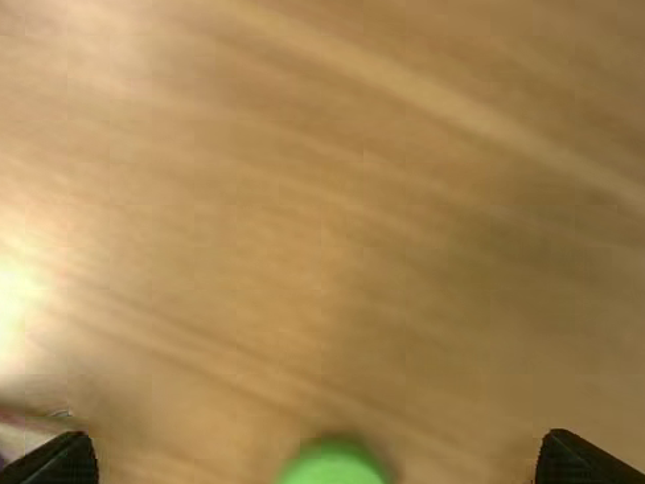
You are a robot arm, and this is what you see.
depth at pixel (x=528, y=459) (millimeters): 245
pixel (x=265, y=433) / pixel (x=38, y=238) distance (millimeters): 128
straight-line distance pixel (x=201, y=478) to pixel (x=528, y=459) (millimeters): 156
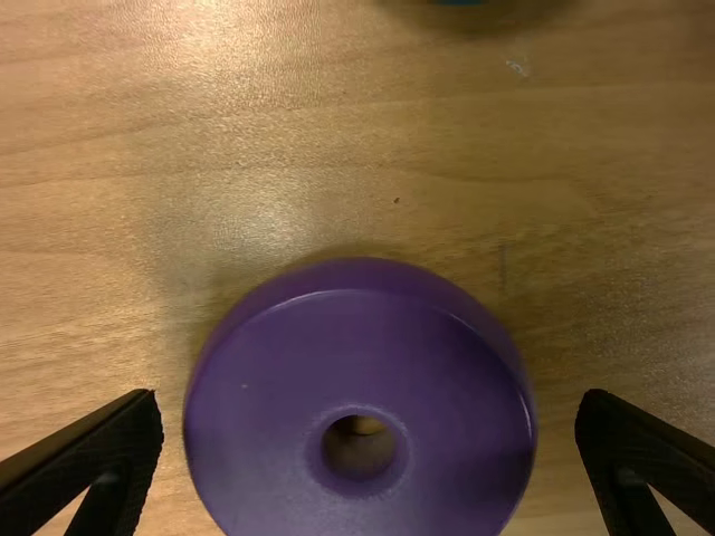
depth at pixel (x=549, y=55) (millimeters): 88
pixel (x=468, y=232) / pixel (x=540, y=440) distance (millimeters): 56
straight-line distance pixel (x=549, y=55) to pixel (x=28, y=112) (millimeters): 111
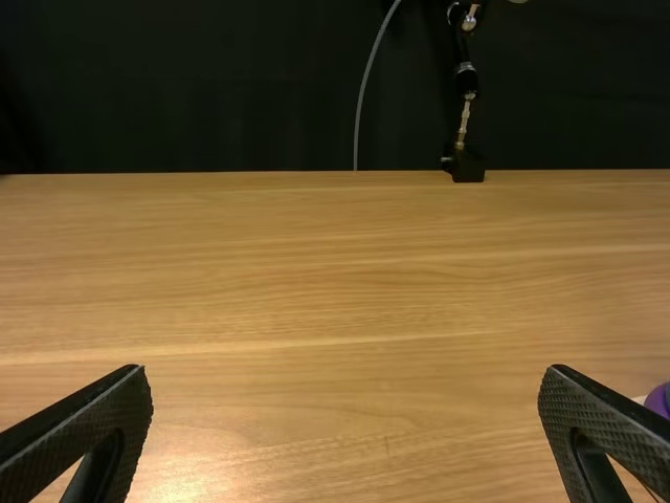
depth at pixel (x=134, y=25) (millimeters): 542
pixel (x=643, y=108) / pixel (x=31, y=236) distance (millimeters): 922
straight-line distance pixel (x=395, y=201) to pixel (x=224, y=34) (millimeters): 330
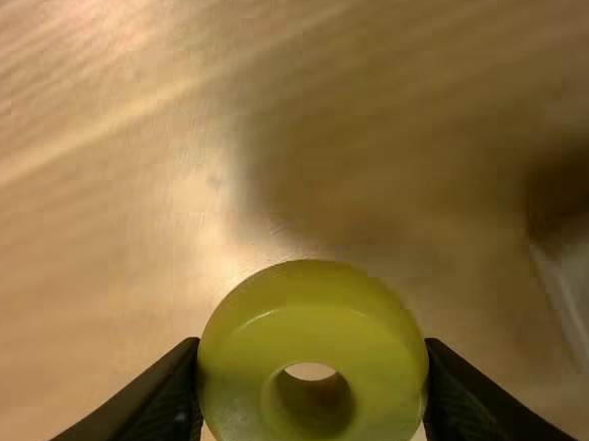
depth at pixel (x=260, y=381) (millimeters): 74
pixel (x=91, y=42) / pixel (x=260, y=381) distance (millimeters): 108
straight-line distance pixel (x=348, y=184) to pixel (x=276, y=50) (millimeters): 47
